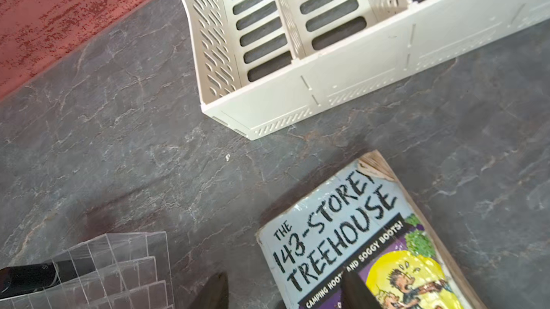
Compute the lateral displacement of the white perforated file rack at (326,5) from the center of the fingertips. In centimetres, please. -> About 4.9 centimetres to the right, I think.
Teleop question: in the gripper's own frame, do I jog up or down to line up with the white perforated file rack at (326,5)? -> Move up.
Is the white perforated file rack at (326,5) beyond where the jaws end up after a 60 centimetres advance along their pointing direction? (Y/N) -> N.
